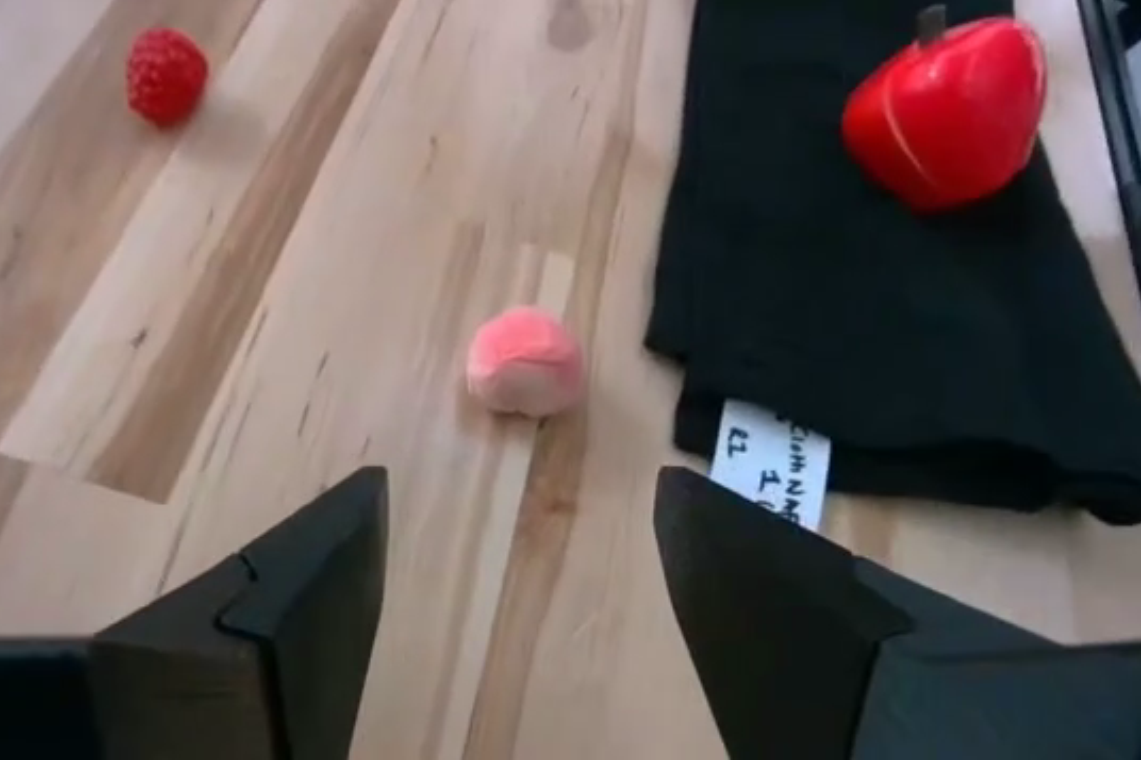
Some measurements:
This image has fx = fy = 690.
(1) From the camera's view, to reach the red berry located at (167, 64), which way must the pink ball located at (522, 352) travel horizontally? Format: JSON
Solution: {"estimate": "left"}
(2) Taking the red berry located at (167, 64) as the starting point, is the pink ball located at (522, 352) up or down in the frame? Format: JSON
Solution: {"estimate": "down"}
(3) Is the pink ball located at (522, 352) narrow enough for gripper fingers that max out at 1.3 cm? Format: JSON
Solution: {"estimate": false}
